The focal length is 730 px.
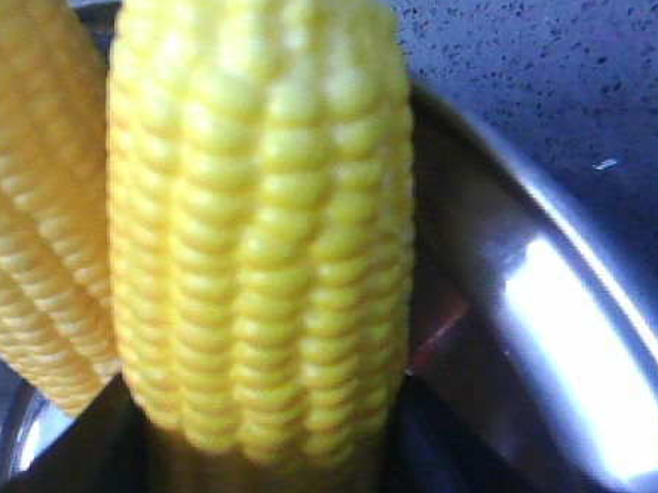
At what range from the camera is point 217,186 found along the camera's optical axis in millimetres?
76

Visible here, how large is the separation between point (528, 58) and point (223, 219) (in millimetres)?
176

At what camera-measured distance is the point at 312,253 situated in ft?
0.27

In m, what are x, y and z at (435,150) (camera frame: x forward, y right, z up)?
(0.106, 0.015, 0.014)

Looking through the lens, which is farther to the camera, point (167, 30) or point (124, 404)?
point (124, 404)

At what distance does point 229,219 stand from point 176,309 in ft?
0.05

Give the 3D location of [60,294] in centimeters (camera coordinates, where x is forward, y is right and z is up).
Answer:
(11.5, -4.3, -0.8)

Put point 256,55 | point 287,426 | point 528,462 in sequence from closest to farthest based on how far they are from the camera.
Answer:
point 256,55 → point 287,426 → point 528,462

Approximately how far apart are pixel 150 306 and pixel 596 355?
54 millimetres

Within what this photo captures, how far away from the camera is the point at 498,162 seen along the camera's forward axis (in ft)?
0.32

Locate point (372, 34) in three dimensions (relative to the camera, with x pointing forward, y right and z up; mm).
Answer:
(77, 4, 22)

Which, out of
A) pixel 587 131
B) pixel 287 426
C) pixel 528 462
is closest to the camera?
pixel 287 426

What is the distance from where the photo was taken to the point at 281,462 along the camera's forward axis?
0.10 meters

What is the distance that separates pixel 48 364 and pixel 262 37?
8.2 centimetres

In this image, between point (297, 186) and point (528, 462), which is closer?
point (297, 186)

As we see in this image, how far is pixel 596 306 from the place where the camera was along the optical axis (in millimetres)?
92

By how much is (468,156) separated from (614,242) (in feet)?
0.07

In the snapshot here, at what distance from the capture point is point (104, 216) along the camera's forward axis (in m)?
0.11

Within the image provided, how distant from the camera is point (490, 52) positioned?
0.23 meters

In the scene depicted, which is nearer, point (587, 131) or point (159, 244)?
point (159, 244)

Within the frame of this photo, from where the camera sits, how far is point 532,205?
0.312 ft

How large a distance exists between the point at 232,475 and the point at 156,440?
0.064ft

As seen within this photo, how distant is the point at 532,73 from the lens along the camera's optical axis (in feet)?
0.75
